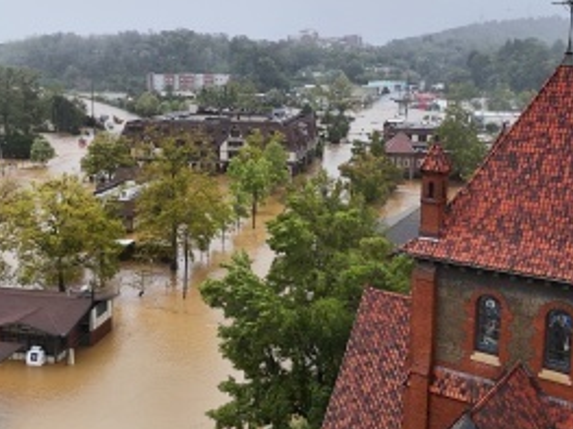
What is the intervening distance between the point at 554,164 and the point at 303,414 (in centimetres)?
1416

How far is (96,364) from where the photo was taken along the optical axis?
41472 mm

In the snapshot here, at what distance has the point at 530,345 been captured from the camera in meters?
17.7

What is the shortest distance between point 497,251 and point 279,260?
58.6 feet

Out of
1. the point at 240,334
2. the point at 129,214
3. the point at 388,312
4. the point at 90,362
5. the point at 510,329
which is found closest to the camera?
the point at 510,329

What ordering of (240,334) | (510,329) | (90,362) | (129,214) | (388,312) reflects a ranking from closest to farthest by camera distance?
1. (510,329)
2. (388,312)
3. (240,334)
4. (90,362)
5. (129,214)

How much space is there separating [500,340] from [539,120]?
4.85 metres

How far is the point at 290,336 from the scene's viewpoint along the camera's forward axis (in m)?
28.6

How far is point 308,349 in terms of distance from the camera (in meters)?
28.9

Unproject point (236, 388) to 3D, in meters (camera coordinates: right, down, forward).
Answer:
(-1.80, 6.15, 28.99)

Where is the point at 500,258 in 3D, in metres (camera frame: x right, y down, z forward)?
(4.46, 0.91, 17.52)

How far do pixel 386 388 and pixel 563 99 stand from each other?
8.32 meters

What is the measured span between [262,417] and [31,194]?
30610 mm

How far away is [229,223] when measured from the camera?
199 feet

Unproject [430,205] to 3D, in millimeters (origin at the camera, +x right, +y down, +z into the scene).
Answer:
(3148, -199, 18248)

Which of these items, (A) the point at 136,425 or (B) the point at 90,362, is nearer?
(A) the point at 136,425

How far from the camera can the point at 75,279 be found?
5072 cm

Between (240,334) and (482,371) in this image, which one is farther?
(240,334)

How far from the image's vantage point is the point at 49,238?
4747cm

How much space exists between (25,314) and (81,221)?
25.7 feet

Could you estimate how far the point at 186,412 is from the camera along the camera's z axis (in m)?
36.4

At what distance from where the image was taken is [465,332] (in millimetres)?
18462

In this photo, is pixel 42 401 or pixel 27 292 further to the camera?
pixel 27 292
